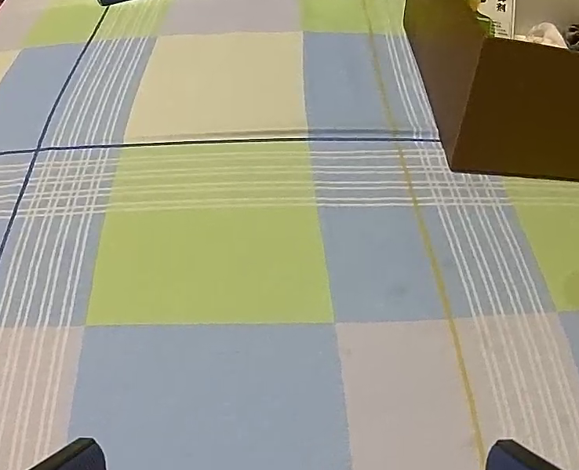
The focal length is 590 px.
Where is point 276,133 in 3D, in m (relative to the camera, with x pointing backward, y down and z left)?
(-0.461, -0.081, 0.010)

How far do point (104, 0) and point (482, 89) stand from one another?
44.2 centimetres

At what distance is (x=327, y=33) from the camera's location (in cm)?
57.6

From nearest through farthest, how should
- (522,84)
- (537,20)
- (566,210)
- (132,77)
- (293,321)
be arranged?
(293,321) < (522,84) < (566,210) < (132,77) < (537,20)

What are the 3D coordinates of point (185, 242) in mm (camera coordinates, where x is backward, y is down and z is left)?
(-378, 4, 68)

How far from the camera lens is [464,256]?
379 millimetres

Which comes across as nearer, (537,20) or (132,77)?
(132,77)

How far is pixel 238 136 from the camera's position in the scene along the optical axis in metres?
0.457

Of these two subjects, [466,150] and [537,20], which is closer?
[466,150]

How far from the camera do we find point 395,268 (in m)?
0.370

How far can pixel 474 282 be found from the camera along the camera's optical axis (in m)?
0.365

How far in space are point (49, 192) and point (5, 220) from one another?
0.129ft

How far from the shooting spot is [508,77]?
372 mm

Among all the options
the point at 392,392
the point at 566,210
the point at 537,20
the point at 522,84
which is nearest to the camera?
the point at 392,392

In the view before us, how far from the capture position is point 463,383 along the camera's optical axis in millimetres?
312

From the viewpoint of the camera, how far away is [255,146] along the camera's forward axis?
1.471 ft

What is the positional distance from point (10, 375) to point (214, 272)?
0.140 m

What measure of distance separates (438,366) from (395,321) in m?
0.039

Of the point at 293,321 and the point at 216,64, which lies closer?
the point at 293,321

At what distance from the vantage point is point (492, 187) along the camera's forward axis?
0.430 metres

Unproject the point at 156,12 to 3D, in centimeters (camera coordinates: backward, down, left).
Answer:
(-60.3, -24.8, 14.5)

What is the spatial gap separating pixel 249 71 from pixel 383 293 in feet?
0.869

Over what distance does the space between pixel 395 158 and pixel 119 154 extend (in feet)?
0.697
